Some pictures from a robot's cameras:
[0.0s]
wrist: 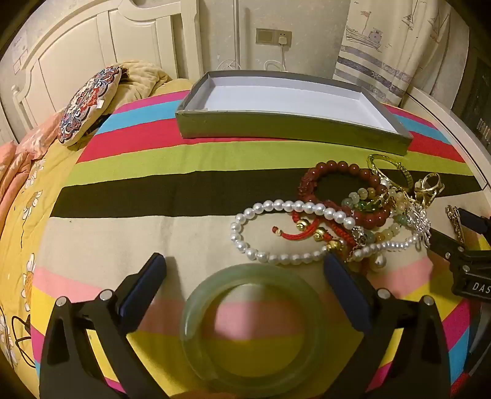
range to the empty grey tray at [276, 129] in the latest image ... 0.183 m
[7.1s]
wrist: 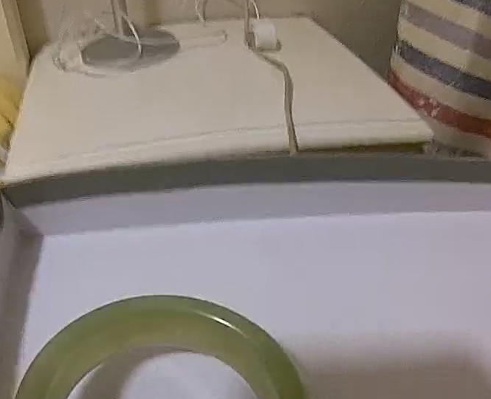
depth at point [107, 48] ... 0.669 m
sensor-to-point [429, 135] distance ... 0.568 m
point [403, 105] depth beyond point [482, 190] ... 0.399 m
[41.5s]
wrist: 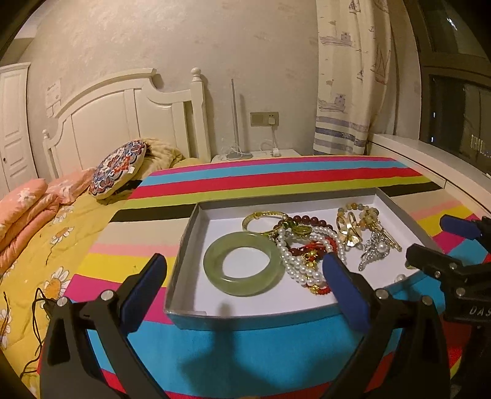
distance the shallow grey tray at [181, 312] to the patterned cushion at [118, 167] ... 0.813 m
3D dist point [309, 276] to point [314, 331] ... 0.053 m
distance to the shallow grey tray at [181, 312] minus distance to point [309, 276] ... -0.044 m
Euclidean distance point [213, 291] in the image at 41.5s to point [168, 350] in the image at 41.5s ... 0.075 m
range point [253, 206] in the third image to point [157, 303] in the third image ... 0.177 m
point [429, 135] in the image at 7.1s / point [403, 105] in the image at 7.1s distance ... 0.058 m
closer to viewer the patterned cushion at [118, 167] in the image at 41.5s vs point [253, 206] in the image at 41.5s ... point [253, 206] in the image at 41.5s
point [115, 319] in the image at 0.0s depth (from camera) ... 0.053 m
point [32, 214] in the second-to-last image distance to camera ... 0.171 m
